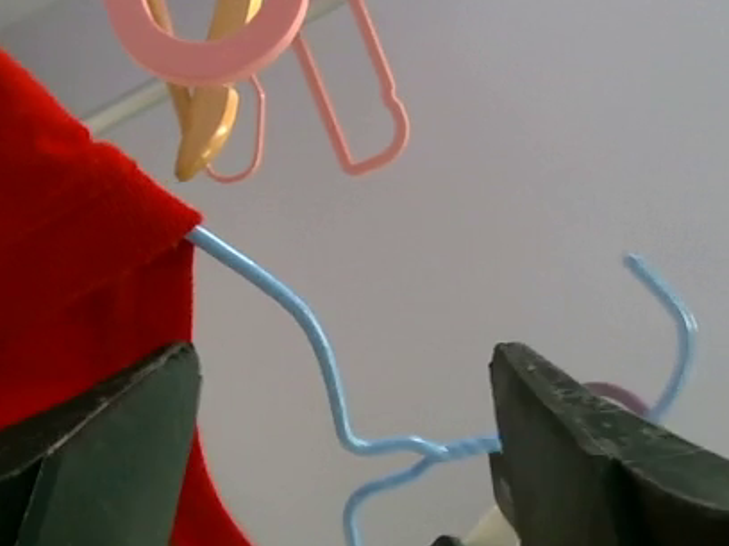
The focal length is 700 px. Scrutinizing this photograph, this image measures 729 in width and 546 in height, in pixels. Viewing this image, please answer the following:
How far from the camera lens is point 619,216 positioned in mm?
731

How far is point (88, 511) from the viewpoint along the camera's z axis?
0.09 meters

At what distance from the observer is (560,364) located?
0.73m

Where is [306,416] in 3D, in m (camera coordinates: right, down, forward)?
(-0.063, 0.158, 0.766)

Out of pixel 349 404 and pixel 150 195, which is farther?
pixel 349 404

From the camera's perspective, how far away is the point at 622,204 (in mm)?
732

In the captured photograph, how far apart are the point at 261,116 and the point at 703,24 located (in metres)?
0.48

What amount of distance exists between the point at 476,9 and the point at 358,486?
0.54m

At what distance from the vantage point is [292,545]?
759 millimetres

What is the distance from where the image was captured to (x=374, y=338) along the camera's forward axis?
0.76 m

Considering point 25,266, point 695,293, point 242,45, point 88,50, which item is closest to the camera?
point 25,266

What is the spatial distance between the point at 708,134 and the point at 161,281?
715 millimetres

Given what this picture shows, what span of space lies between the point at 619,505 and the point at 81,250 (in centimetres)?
11.4

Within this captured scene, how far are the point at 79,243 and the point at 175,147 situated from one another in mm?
692

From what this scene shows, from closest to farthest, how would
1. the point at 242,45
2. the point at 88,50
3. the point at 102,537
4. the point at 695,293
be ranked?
the point at 102,537 → the point at 242,45 → the point at 695,293 → the point at 88,50

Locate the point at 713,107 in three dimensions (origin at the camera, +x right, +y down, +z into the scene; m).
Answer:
(0.367, -0.173, 0.727)

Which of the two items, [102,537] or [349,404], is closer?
[102,537]

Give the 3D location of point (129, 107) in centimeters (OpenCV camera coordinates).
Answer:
(-22.2, -15.6, 66.1)

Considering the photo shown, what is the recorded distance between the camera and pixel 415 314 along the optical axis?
2.474 feet

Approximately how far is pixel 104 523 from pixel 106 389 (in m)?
0.02

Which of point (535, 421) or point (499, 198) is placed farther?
point (499, 198)

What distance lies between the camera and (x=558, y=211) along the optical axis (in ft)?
2.43

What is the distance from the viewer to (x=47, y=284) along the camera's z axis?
145 millimetres
